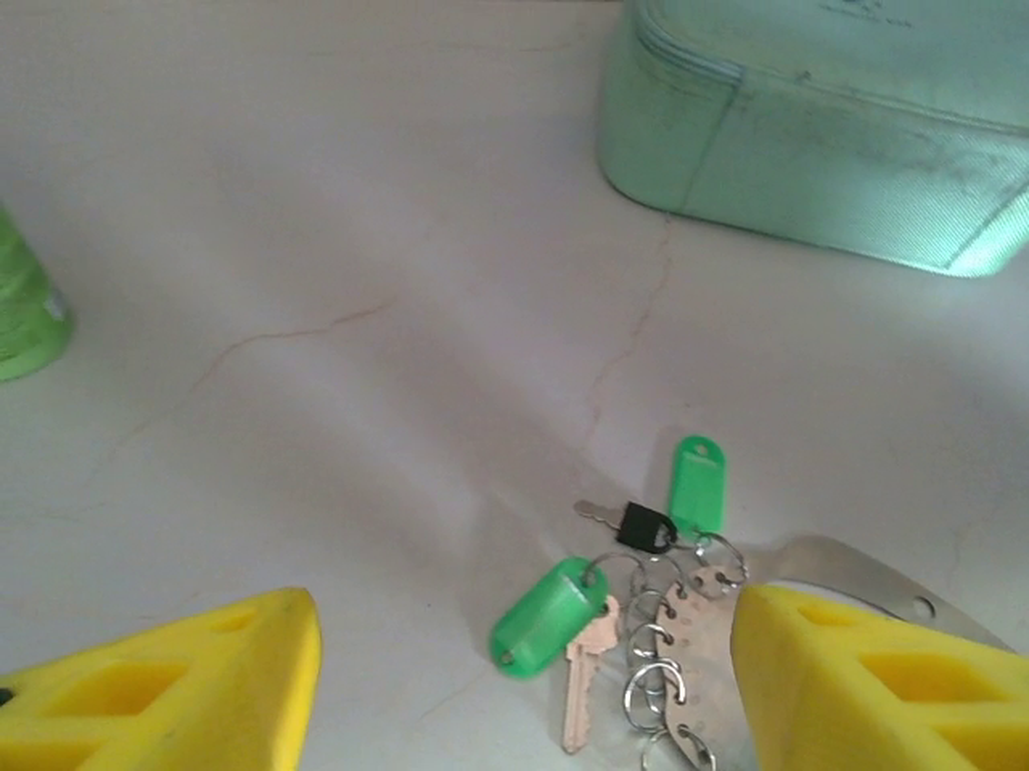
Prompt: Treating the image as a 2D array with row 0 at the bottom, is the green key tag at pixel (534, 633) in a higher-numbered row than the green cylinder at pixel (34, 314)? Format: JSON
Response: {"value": "no"}

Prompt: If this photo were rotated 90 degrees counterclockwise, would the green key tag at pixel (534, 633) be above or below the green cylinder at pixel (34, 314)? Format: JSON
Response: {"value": "above"}

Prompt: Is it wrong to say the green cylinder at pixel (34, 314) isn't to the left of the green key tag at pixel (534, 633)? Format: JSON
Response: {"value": "yes"}

